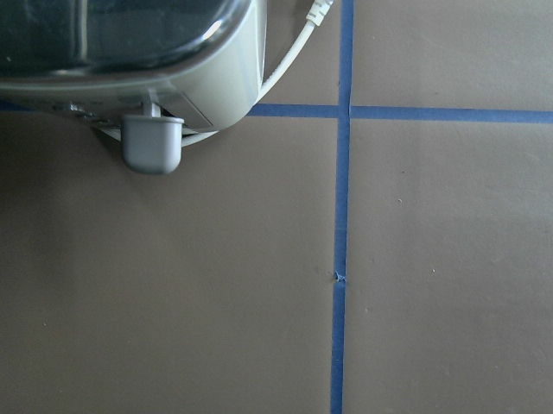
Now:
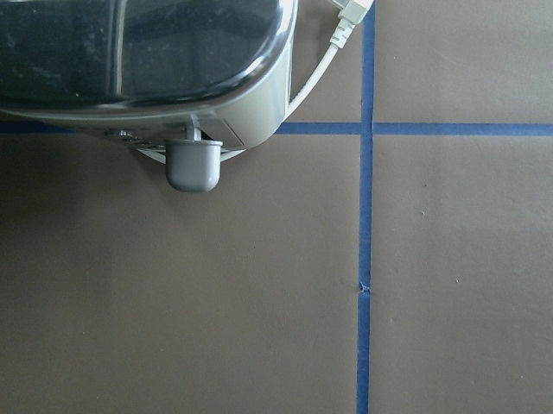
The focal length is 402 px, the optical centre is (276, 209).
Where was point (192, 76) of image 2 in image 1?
[142, 40]
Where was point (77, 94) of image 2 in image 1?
[9, 58]
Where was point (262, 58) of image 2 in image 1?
[221, 22]
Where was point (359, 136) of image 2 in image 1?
[335, 120]
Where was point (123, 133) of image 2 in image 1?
[73, 107]
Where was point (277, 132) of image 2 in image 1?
[250, 113]
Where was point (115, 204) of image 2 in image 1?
[77, 189]
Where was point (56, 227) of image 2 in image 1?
[13, 212]
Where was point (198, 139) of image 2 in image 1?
[156, 115]
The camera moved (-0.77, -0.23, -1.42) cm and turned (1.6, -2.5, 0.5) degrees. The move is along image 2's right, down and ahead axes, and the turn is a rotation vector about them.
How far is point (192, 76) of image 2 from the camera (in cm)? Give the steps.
Same point in image 1: (142, 40)
Lens distortion: small
With the camera's turn undone = (142, 40) rotated by (-1.6, 2.5, -0.5) degrees = (161, 56)
Shift in x = 161 − 192 = -31 px
Pixels from centre = 161 − 276 = -115 px
Depth = (focal length × move right − pixels from centre × move ahead) / shift = (402 × (-0.77) − (-115) × (-1.42)) / (-31) = (-309.54 − 163.3) / (-31) = -472.84 / (-31) = 15.3 cm
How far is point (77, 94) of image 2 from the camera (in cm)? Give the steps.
Same point in image 1: (9, 58)
Lens distortion: small
With the camera's turn undone = (9, 58) rotated by (-1.6, 2.5, -0.5) degrees = (35, 77)
Shift in x = 35 − 77 = -42 px
Pixels from centre = 35 − 276 = -241 px
Depth = (focal length × move right − pixels from centre × move ahead) / shift = (402 × (-0.77) − (-241) × (-1.42)) / (-42) = (-309.54 − 342.22) / (-42) = -651.76 / (-42) = 15.5 cm
